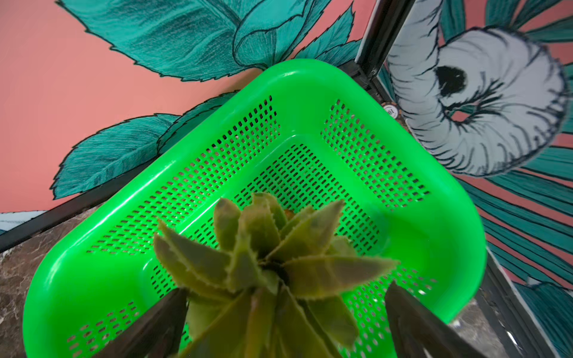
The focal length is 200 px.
Which side would I find the green basket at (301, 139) on relative to my fingers, left or right?
The answer is right.

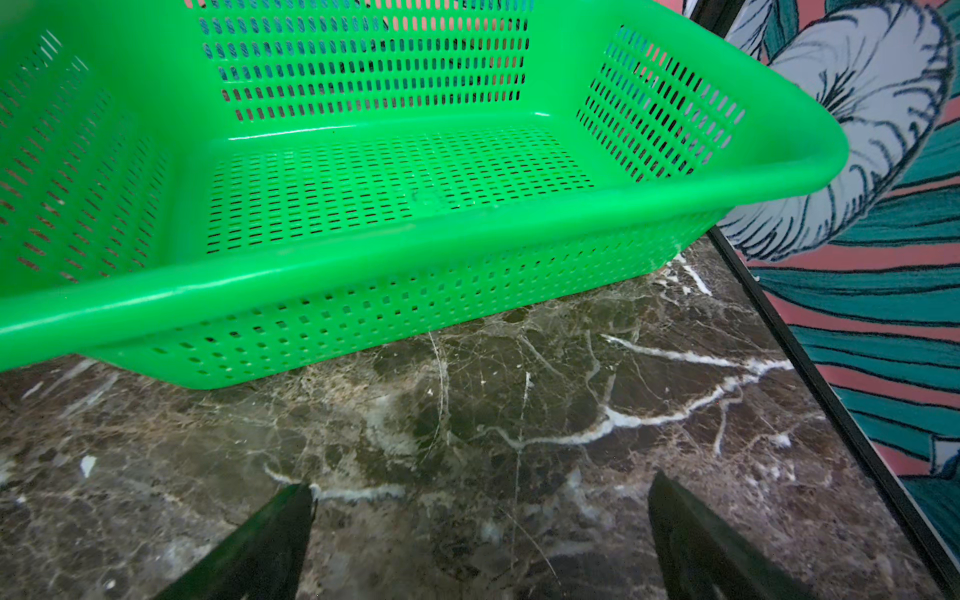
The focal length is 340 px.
Which side would I find the green basket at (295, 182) on relative to my fingers, left or right?
The answer is left.

